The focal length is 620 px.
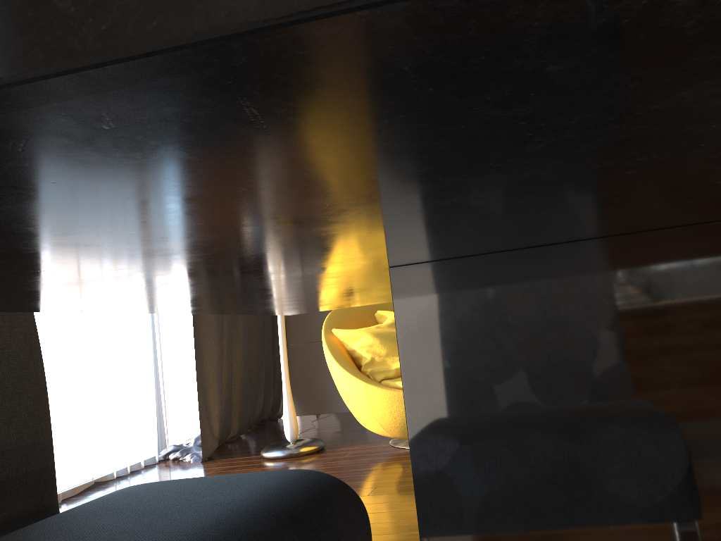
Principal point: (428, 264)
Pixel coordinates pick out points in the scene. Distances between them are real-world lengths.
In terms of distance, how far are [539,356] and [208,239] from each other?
0.32 metres

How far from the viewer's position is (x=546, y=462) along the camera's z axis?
1.81 feet

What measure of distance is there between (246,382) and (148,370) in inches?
37.6

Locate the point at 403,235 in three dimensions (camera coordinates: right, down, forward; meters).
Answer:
(-0.02, -0.02, 0.42)

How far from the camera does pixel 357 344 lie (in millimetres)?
3699

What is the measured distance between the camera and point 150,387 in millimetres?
4175

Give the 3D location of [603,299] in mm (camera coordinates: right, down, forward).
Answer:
(156, 32, 556)

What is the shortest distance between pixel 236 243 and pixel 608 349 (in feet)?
1.12

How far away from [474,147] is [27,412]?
0.91 meters

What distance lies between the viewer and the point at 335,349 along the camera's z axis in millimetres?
3657

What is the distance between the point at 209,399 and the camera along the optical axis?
4260mm

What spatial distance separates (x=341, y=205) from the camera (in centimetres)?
30

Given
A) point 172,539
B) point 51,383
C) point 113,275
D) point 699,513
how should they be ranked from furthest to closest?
point 51,383 > point 172,539 > point 699,513 > point 113,275

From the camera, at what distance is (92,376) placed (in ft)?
12.0

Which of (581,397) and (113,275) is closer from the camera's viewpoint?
(113,275)

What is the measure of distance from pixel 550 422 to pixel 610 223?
192 millimetres

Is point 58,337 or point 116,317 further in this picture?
point 116,317

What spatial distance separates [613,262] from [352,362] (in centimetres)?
324

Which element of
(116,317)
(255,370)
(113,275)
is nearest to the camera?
(113,275)

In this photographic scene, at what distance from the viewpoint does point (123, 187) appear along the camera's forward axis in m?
0.23

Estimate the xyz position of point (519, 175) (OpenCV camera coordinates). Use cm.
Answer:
(4, -4, 28)

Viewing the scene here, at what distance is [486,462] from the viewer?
0.56 m
